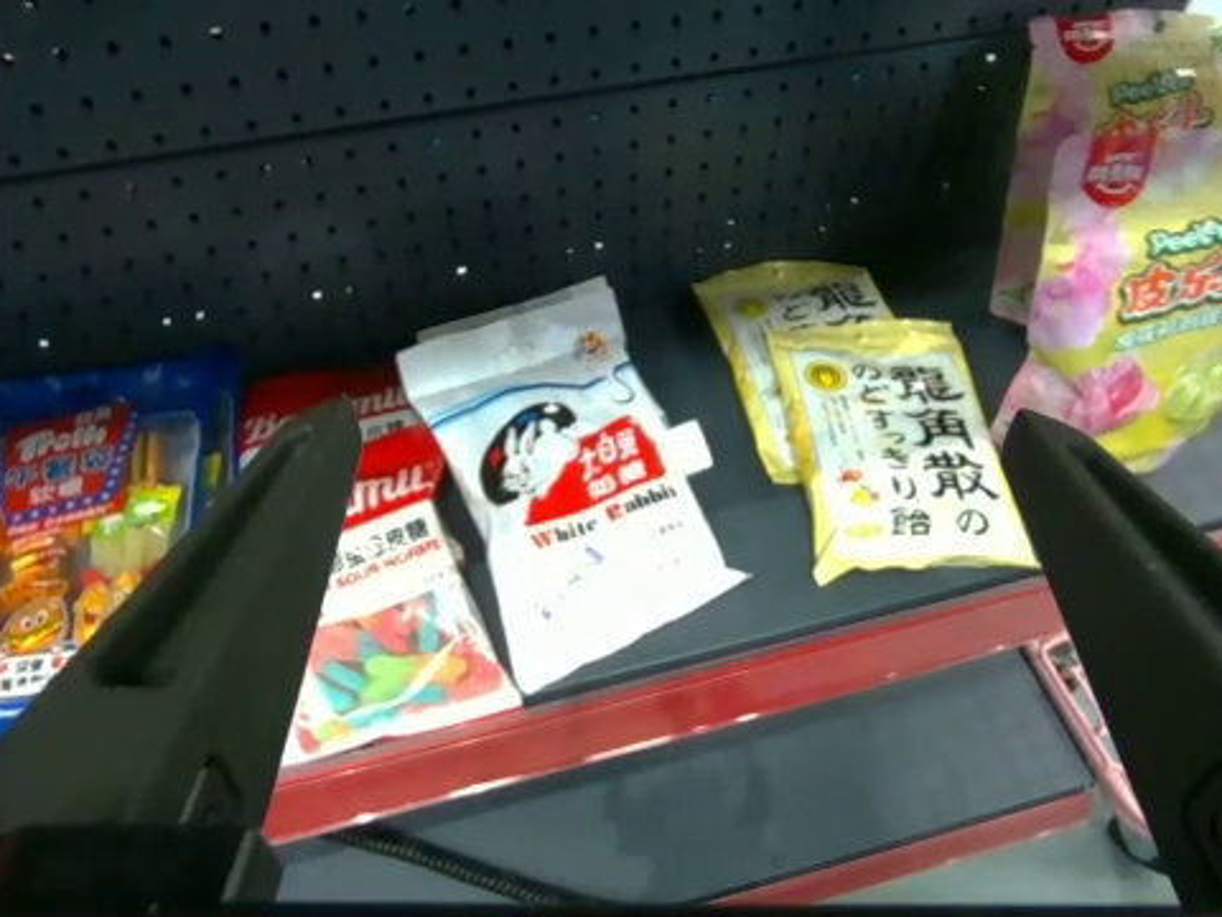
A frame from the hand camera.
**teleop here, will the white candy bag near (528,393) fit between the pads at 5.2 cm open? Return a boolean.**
false

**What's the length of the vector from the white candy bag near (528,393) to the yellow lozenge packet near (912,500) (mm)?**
236 mm

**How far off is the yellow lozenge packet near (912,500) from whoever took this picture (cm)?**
48.7 cm

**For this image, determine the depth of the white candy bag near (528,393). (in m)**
0.500 m

